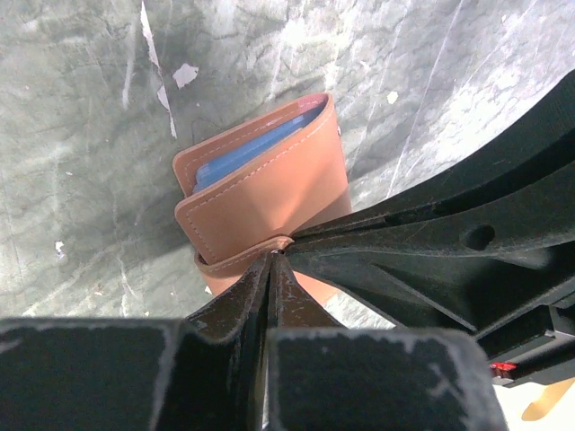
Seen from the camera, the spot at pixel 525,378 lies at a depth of 0.125 meters.
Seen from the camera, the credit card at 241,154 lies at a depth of 0.134 meters.
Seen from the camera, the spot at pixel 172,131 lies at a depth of 0.125 meters.
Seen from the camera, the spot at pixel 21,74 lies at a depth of 0.094 meters.
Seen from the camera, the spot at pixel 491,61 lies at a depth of 0.224 meters.
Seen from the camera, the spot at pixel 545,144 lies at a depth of 0.100 meters.
